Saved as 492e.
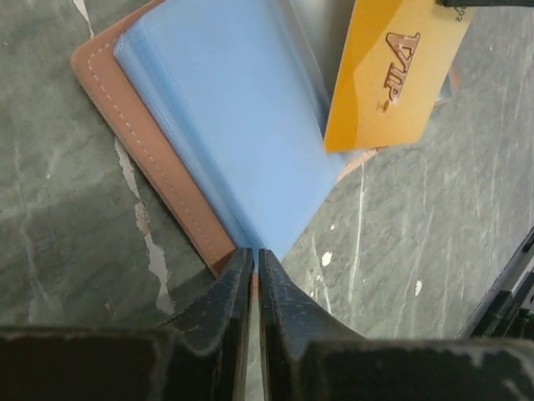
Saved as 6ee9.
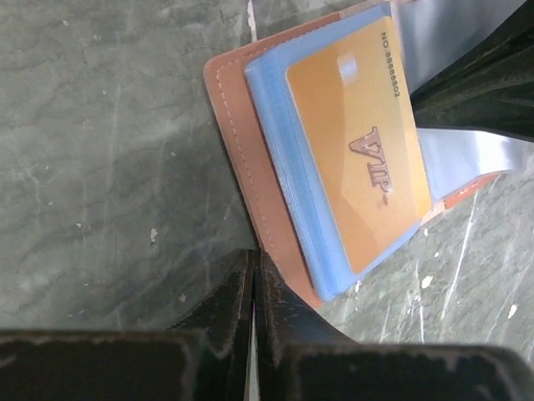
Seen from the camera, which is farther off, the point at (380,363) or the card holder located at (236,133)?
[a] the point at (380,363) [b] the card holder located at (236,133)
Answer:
[b] the card holder located at (236,133)
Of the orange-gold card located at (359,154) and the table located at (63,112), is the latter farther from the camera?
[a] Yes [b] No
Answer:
[b] No
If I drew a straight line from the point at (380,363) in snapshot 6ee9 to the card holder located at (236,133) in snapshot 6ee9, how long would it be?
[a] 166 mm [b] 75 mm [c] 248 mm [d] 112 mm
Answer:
[d] 112 mm
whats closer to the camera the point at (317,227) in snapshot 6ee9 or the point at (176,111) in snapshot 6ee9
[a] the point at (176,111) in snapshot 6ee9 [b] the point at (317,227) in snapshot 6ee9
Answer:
[a] the point at (176,111) in snapshot 6ee9
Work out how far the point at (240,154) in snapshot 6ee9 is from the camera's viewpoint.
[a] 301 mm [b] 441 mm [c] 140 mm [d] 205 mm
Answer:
[c] 140 mm
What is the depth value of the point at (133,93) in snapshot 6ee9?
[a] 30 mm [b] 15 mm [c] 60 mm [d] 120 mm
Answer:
[d] 120 mm
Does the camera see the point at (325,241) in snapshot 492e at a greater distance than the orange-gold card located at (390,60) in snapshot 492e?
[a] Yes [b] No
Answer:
[a] Yes
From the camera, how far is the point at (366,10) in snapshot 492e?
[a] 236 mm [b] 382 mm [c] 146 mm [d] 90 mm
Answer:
[c] 146 mm
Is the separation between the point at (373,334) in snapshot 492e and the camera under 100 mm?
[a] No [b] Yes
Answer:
[a] No
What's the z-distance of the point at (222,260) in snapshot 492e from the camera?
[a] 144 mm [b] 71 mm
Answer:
[a] 144 mm
